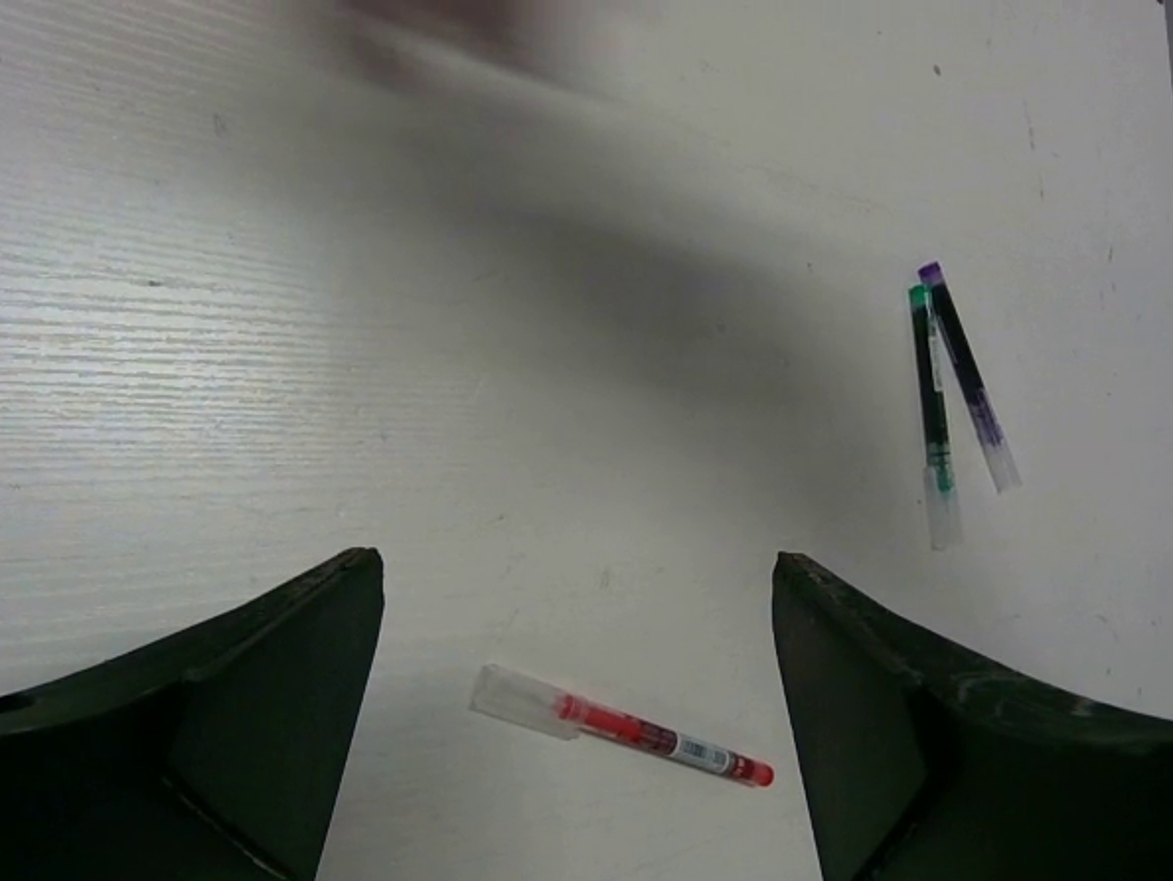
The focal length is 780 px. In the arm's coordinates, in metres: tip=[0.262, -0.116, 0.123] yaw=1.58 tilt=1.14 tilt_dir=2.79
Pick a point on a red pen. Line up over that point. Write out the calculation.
Red pen: pixel (508, 696)
Where the gripper would land: (366, 574)
Offset right in the image ≈ 0.051 m
Offset up in the image ≈ -0.040 m
Image right, in the arm's axes = (cos(yaw), sin(yaw)) = (cos(1.58), sin(1.58)) = (-0.009, 1.000)
Image up, in the arm's axes = (-sin(yaw), cos(yaw)) = (-1.000, -0.009)
Move = offset right × image right + offset up × image up = 0.051 × (-0.009, 1.000) + (-0.040) × (-1.000, -0.009) = (0.040, 0.051) m
Target = tip + move = (0.262, -0.116) + (0.040, 0.051) = (0.302, -0.065) m
Distance to move = √(0.040² + 0.051²) = 0.065 m
Lined up before moving (within 0.02 m)? 0.065 ≥ 0.02, so no
